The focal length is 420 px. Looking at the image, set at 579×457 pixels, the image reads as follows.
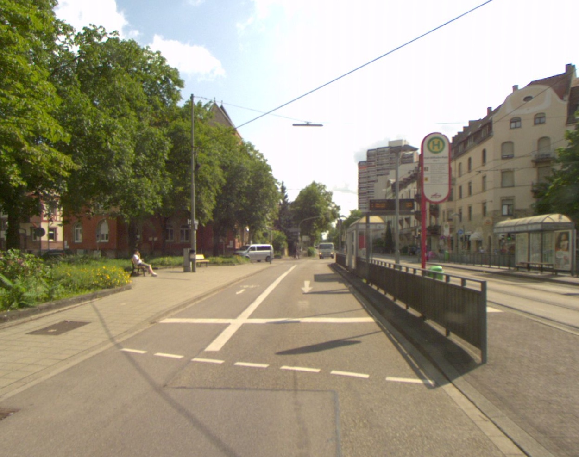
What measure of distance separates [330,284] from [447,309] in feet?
38.0

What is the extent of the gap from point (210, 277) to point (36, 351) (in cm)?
1449

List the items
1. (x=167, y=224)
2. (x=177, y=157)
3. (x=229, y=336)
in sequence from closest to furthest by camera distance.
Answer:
(x=229, y=336)
(x=177, y=157)
(x=167, y=224)

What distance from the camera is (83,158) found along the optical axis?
18.1 metres

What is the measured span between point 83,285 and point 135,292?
2065mm

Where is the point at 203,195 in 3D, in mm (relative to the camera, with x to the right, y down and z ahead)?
(-6040, -2205, 28685)

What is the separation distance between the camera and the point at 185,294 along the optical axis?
13967 mm

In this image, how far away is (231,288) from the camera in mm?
17081

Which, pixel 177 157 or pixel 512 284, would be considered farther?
pixel 177 157

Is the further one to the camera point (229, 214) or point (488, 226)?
point (488, 226)

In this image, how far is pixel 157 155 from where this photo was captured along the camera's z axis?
68.9ft

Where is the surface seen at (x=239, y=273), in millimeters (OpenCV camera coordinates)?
(-3127, 2712, 24897)

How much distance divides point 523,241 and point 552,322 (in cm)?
1725

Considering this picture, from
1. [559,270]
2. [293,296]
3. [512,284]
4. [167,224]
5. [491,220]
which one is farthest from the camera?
[491,220]

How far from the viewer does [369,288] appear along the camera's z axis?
15089mm

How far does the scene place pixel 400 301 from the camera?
1006 centimetres

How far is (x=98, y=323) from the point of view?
29.5ft

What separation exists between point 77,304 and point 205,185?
19081 millimetres

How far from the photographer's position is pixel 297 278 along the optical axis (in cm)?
2105

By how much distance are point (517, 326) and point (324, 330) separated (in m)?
3.49

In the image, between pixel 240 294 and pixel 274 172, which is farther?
pixel 274 172

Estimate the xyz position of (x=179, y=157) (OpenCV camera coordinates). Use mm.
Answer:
(-7547, -4706, 28323)

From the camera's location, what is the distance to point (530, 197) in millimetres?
51459
